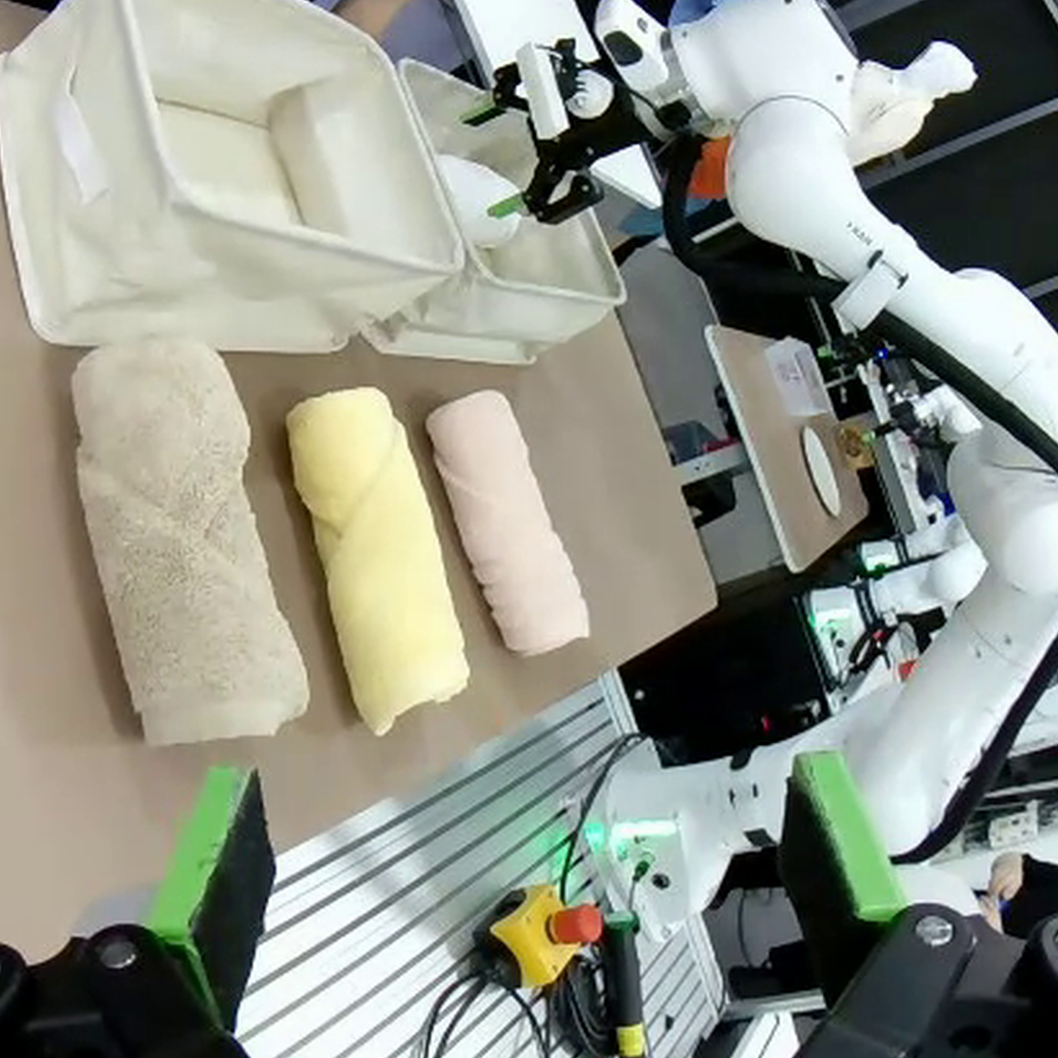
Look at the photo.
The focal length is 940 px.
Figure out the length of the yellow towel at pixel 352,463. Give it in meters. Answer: about 0.205 m
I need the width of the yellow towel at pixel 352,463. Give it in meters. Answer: about 0.074 m
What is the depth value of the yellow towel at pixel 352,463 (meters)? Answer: about 0.585 m
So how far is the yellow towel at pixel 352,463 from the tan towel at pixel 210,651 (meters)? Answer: about 0.195 m
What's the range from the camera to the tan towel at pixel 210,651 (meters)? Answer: about 0.422 m
